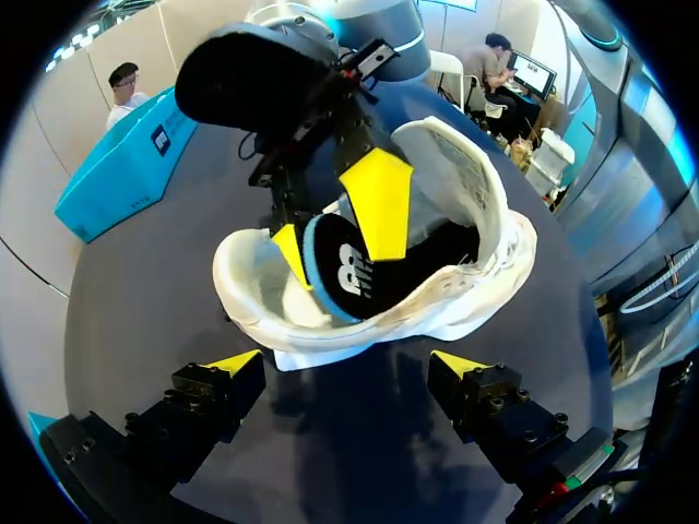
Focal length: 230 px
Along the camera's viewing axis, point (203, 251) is 0.242 m out.
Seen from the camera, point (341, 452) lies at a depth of 0.150 m.
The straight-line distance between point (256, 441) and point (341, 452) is 0.077 m.
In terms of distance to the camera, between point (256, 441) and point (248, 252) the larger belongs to point (256, 441).
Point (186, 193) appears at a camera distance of 0.294 m.
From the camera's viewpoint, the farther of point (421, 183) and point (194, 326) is point (194, 326).
